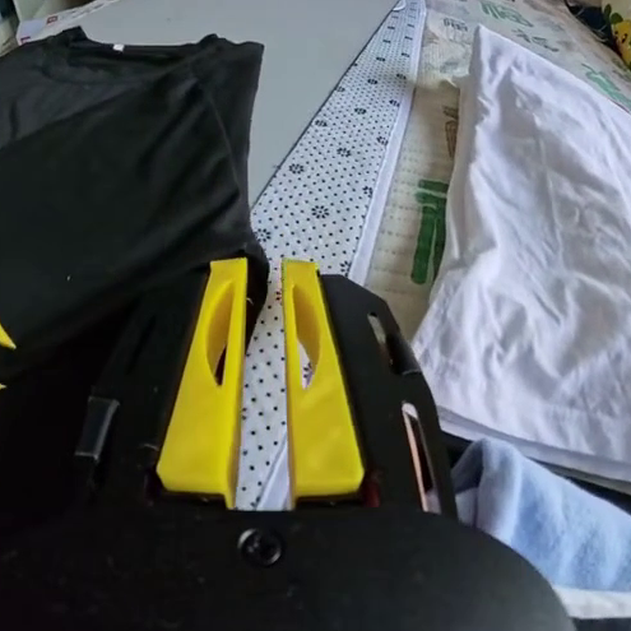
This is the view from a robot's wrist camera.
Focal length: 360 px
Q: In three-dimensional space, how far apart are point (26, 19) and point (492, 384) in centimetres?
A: 267
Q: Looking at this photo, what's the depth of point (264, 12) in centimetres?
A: 41
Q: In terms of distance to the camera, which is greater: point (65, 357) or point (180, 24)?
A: point (180, 24)
